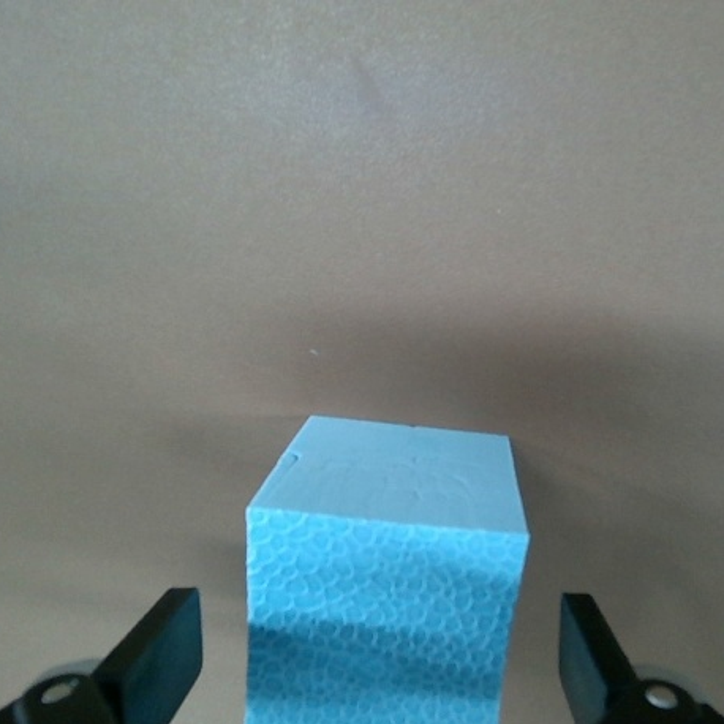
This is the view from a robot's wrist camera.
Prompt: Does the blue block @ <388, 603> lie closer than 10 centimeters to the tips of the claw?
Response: yep

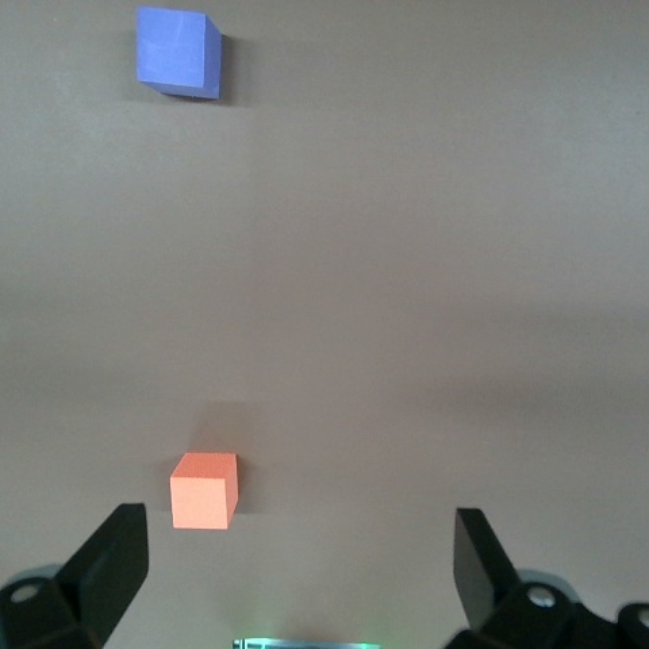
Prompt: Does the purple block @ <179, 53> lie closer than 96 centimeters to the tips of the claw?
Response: yep

